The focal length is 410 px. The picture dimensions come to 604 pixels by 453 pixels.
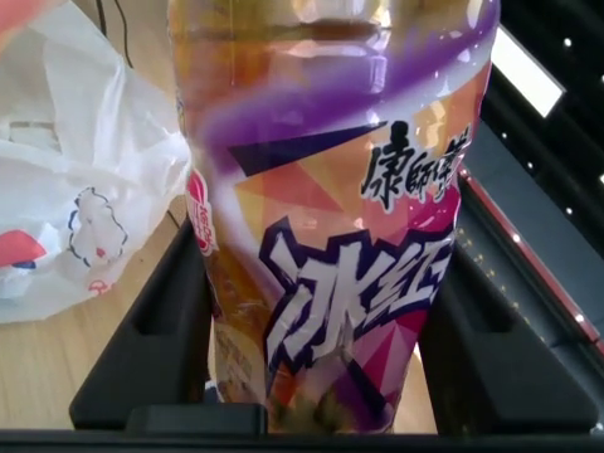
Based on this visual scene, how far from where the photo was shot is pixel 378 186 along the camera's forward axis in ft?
0.229

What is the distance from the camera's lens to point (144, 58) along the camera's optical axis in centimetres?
58.9

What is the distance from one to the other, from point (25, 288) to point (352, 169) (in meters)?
0.161

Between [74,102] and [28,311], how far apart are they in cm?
19.3

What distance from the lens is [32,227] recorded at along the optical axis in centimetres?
16.7

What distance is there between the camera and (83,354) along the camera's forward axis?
20.9 centimetres

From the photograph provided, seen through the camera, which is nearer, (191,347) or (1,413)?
(191,347)

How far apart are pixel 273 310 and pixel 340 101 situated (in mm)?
41

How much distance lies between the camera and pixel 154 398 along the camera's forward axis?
0.066 m

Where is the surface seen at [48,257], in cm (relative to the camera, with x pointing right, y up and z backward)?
(-11.0, -1.3, -17.1)

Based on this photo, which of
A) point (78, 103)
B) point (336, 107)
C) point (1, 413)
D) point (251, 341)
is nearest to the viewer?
point (336, 107)

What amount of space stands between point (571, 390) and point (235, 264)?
0.061 metres

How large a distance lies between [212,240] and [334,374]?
0.038m

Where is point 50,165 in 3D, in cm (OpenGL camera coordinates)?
(-12.0, 2.9, -18.9)

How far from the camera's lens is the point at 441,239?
3.17 inches

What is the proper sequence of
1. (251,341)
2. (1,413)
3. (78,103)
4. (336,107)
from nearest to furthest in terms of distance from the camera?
(336,107)
(251,341)
(1,413)
(78,103)

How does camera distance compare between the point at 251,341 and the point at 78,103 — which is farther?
the point at 78,103

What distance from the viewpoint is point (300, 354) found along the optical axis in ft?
0.276

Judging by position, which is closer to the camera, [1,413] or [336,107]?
[336,107]

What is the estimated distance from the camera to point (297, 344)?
0.083 m

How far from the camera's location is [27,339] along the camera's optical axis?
18.2 centimetres

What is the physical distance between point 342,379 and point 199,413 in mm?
36

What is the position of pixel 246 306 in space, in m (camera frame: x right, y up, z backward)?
(-0.011, -0.016, -0.082)
